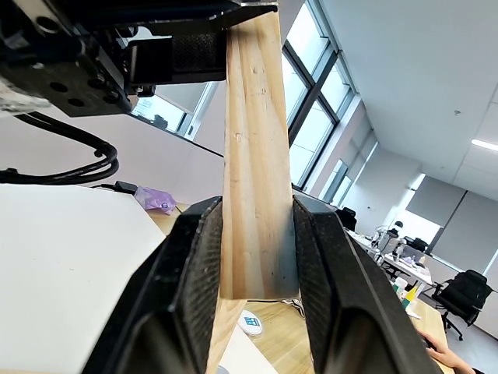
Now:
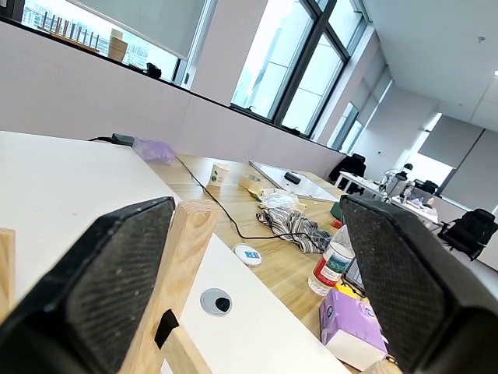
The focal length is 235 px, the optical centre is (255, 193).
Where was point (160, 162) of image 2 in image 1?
[160, 212]
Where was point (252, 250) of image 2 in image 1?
[252, 315]
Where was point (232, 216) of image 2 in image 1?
hidden
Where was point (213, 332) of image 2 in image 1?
out of view
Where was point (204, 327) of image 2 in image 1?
out of view
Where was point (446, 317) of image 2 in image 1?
on the gripper
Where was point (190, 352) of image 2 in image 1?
out of view
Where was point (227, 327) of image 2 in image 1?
out of view
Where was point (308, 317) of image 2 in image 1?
out of view
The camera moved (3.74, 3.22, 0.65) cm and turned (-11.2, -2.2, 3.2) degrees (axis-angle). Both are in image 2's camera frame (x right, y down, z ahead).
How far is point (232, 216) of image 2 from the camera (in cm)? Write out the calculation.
Same point in image 1: hidden, so can't triangulate
Estimated depth ≈ 78.9 cm
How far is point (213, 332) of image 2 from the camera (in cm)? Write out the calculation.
Same point in image 1: out of view, so can't triangulate
Estimated depth ≈ 37.3 cm
